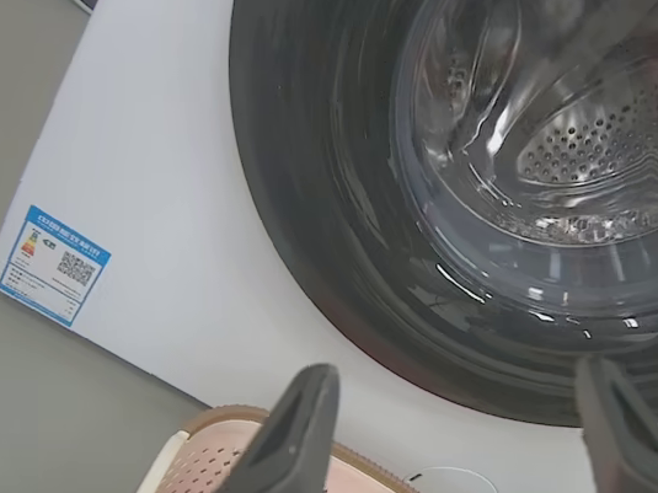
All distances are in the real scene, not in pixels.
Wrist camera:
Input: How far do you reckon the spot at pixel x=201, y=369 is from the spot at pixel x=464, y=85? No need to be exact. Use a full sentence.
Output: The vector from the spot at pixel x=201, y=369 to the spot at pixel x=464, y=85 has a length of 36 cm.
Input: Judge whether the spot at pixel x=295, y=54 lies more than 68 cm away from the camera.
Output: No.
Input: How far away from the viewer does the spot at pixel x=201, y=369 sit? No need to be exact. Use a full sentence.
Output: In this image, the depth of the spot at pixel x=201, y=369 is roughly 59 cm.
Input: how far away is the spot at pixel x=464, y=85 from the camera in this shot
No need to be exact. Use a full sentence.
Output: In this image, the depth of the spot at pixel x=464, y=85 is roughly 42 cm.
